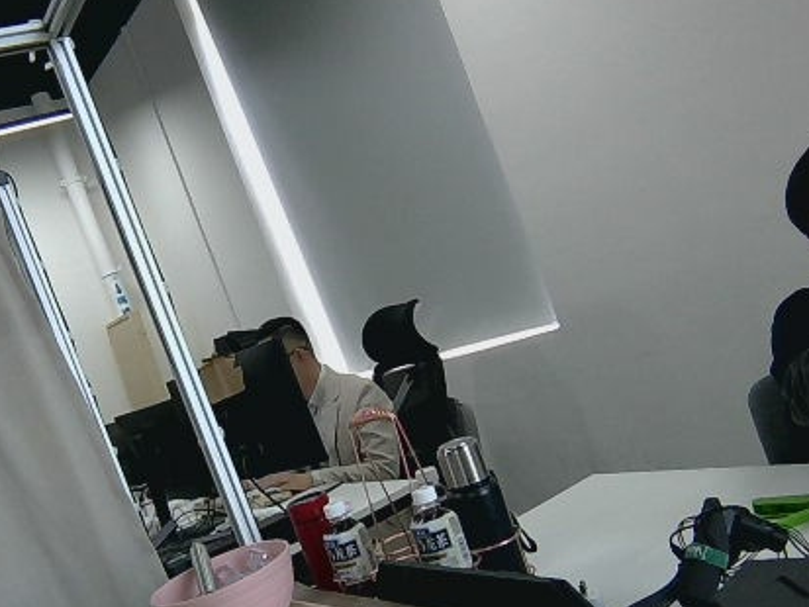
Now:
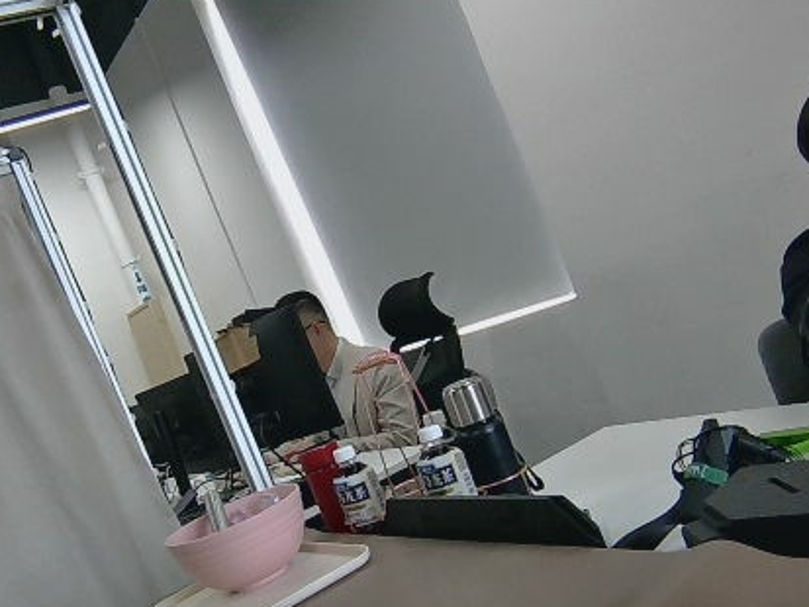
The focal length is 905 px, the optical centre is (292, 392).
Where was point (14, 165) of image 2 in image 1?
[0, 190]
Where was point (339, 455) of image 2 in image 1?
[330, 510]
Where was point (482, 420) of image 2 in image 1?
[477, 482]
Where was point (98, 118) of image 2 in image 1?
[90, 156]
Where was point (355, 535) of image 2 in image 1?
[344, 595]
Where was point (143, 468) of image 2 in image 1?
[125, 504]
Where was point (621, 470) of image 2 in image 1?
[613, 528]
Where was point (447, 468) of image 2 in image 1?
[441, 533]
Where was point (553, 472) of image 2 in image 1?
[542, 525]
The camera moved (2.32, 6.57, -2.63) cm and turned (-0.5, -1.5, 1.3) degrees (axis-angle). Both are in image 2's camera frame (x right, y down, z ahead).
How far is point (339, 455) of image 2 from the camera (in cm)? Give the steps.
Same point in image 1: (330, 510)
Lens distortion: small
Without the rotation = (330, 510) rotated by (0.5, 1.5, -1.3) degrees = (356, 501)
Shift in y = 501 − 455 = 46 px
Pixels from centre = 501 − 392 = 109 px
Depth = (focal length × move down − pixels from centre × move ahead) ÷ shift = (905 × 6.57 − 109 × (-2.63)) ÷ 46 = (5945.85 − (-286.67)) ÷ 46 = 6232.52 ÷ 46 = 135.5 cm
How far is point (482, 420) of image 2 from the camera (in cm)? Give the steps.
Same point in image 1: (477, 482)
Lens distortion: small
Without the rotation = (477, 482) rotated by (0.5, 1.5, -1.3) degrees = (504, 470)
Shift in y = 470 − 420 = 50 px
Pixels from centre = 470 − 392 = 78 px
Depth = (focal length × move down − pixels from centre × move ahead) ÷ shift = (905 × 6.57 − 78 × (-2.63)) ÷ 50 = (5945.85 − (-205.14)) ÷ 50 = 6150.99 ÷ 50 = 123.0 cm
